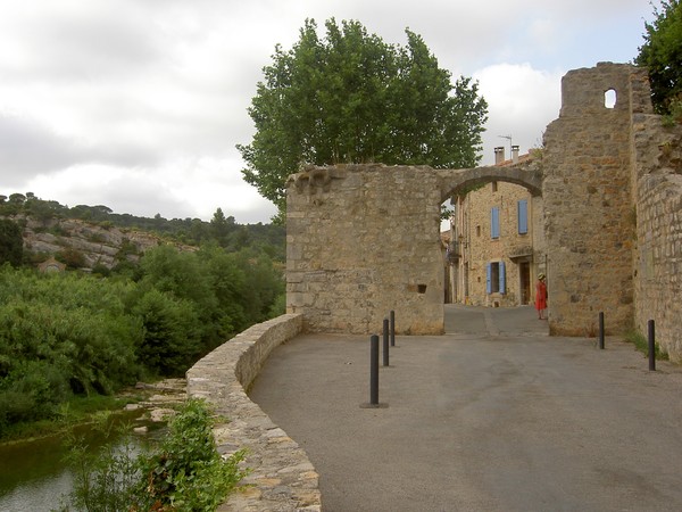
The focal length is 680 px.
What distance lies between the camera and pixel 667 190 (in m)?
10.4

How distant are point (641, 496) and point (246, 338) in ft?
21.7

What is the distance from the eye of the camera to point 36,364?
1842 centimetres

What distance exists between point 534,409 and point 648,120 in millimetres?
8451

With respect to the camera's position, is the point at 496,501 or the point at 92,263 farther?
the point at 92,263

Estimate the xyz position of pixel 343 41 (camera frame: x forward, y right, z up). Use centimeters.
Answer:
(2305, 10, 731)

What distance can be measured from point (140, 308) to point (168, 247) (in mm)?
5274

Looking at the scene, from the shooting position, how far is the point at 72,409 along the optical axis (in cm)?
1784

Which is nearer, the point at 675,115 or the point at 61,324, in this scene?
the point at 675,115

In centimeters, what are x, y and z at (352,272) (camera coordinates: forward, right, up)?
(1457, 26, -36)

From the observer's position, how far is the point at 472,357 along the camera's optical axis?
11.0 metres

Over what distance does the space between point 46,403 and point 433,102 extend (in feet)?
51.2

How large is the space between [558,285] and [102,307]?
17292 mm

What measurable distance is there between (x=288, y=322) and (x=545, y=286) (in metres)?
8.75

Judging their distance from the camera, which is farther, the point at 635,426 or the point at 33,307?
the point at 33,307

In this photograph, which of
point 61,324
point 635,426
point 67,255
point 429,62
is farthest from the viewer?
point 67,255

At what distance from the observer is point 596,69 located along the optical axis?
551 inches

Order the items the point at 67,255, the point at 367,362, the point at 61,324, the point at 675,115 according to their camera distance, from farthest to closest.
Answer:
the point at 67,255 > the point at 61,324 > the point at 675,115 > the point at 367,362

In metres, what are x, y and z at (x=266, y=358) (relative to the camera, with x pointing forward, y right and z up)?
(10.55, -1.16, -1.61)

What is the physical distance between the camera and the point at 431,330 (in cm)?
1455

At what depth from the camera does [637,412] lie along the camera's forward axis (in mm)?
6758

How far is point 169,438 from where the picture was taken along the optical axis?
4.82 m

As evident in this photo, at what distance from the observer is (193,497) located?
357cm
